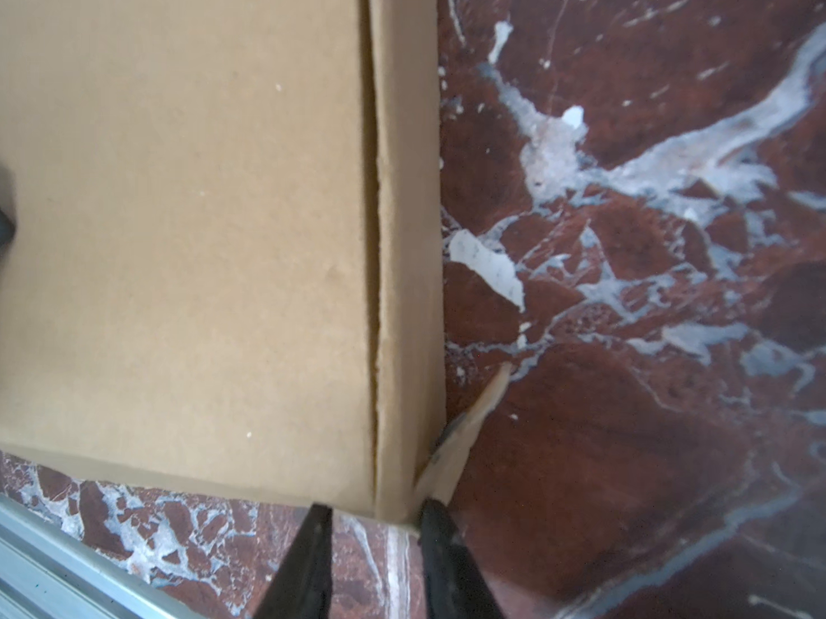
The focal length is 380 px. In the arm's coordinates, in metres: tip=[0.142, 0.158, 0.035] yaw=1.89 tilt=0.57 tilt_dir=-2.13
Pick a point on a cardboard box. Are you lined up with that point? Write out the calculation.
Cardboard box: pixel (189, 118)
Where the gripper would land: (409, 466)
Error right in the image ≈ -0.040 m
Error up in the image ≈ 0.090 m
Image right, in the arm's axes = (cos(yaw), sin(yaw)) = (cos(1.89), sin(1.89)) = (-0.314, 0.949)
Image up, in the arm's axes = (-sin(yaw), cos(yaw)) = (-0.949, -0.314)
Move = error right * image right + error up * image up = -0.040 * (-0.314, 0.949) + 0.090 * (-0.949, -0.314) = (-0.073, -0.066) m
Target = tip + move = (0.142, 0.158) + (-0.073, -0.066) = (0.069, 0.092) m
Distance to move = sqrt((-0.073)^2 + (-0.066)^2) = 0.098 m
Lined up (within 0.02 m)? 0.098 >= 0.02, so no
